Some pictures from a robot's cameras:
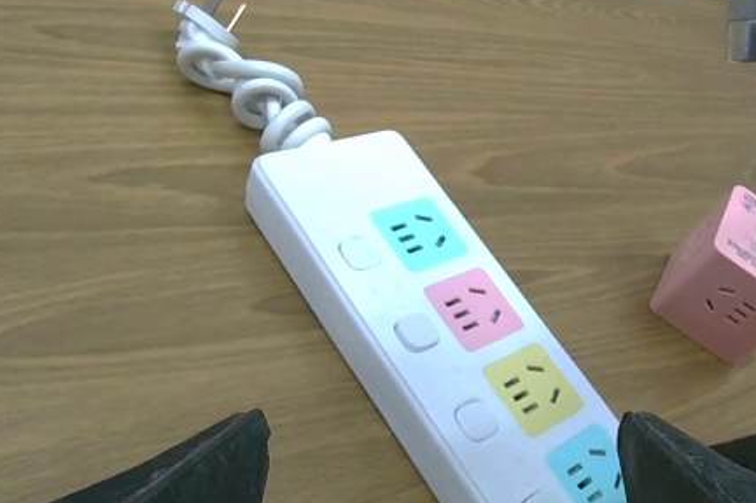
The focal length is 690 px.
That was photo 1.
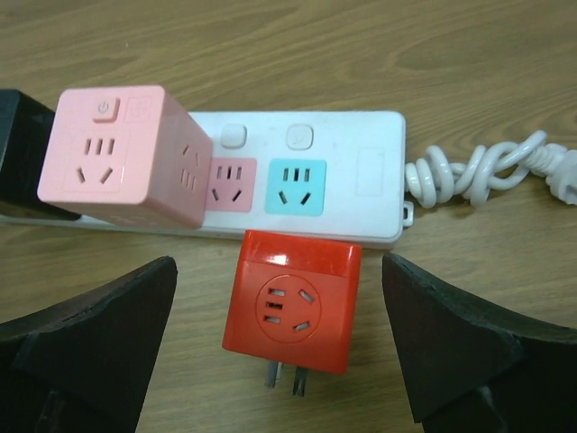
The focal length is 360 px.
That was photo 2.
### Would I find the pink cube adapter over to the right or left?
Left.

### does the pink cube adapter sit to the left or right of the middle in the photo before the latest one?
Right.

